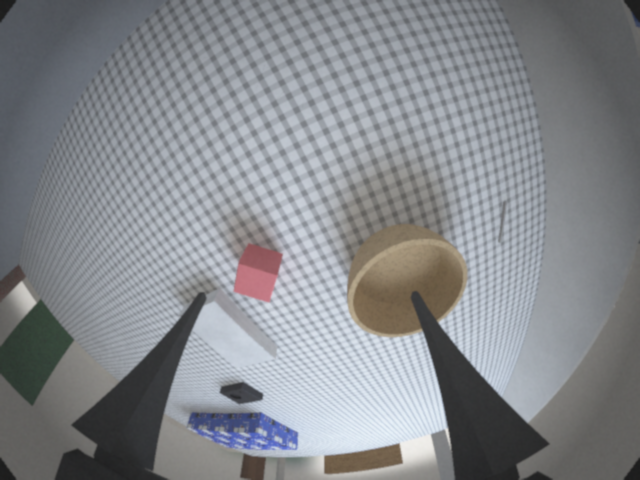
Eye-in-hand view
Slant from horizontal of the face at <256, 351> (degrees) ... 1°
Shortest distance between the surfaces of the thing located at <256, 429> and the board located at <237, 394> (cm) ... 8 centimetres
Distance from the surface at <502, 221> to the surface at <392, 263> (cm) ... 14 centimetres
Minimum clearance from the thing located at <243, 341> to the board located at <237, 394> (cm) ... 9 centimetres
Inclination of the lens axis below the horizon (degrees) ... 62°
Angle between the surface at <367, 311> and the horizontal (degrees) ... 81°
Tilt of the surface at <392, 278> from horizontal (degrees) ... 0°
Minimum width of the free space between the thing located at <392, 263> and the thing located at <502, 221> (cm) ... 7 centimetres
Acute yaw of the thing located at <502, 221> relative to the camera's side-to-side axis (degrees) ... 79°
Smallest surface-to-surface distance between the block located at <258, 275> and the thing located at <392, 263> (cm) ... 6 centimetres
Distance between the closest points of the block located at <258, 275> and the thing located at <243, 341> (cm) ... 4 centimetres
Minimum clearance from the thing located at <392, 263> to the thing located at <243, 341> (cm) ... 13 centimetres
